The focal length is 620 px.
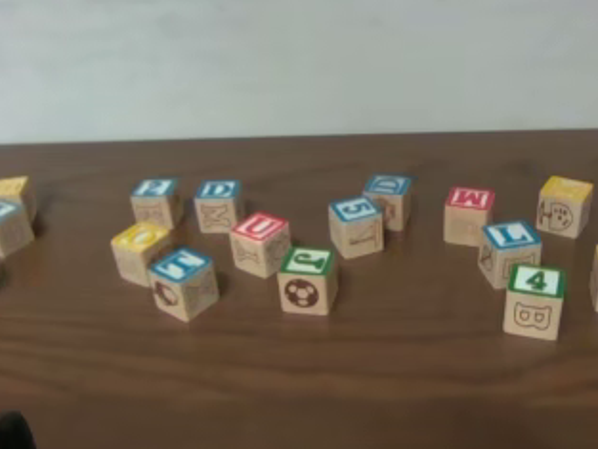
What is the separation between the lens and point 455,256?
0.418m

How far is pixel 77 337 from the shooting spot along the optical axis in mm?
387

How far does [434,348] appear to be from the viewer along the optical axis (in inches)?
13.57

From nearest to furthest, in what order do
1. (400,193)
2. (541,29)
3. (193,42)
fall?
(400,193)
(541,29)
(193,42)

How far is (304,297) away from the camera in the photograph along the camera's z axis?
1.243 ft

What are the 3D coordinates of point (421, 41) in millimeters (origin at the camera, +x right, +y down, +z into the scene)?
(114, -170, 571)

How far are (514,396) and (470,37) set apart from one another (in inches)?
14.46

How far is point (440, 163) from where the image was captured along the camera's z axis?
0.547 metres

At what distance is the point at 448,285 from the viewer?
394 mm

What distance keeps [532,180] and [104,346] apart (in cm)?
35.1

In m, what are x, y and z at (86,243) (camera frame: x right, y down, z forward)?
(-0.161, 0.015, 0.482)

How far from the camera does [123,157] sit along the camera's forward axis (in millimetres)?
620

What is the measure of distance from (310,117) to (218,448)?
1.280 ft

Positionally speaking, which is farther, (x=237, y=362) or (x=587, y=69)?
(x=587, y=69)

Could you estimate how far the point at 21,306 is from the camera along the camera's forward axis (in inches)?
16.60

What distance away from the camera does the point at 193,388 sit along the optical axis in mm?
339

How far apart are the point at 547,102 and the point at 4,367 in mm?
505

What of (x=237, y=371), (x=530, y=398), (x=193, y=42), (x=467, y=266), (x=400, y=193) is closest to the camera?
(x=530, y=398)

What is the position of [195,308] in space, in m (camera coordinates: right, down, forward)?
(-0.063, 0.052, 0.389)

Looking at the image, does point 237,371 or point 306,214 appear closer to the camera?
point 237,371

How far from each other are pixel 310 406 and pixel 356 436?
0.102ft

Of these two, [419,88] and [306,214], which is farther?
[419,88]

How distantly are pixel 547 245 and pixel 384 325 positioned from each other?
0.463 ft
